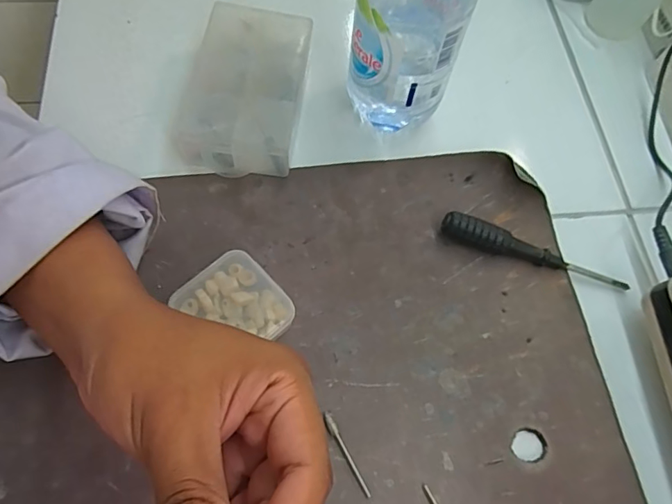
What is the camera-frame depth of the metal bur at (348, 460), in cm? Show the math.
Edge pixels: (324, 412), (368, 499)
Actual span across the line of sight ~ 5.2 cm
Apparent span = sqrt((368 - 324)**2 + (499 - 412)**2) = 97 px
Focal length ~ 480 px
Depth = focal length * actual span / apparent span = 480 * 5.2 / 97 = 25.7 cm
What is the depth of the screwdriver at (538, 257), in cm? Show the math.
Edge pixels: (440, 222), (629, 285)
Actual span across the line of sight ~ 12.2 cm
Apparent span = sqrt((629 - 440)**2 + (285 - 222)**2) = 199 px
Depth = focal length * actual span / apparent span = 480 * 12.2 / 199 = 29.4 cm
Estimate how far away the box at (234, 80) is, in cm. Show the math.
Edge pixels: (260, 9), (228, 177)
Actual span across the line of sight ~ 11.8 cm
Apparent span = sqrt((260 - 228)**2 + (177 - 9)**2) = 171 px
Depth = focal length * actual span / apparent span = 480 * 11.8 / 171 = 33.1 cm
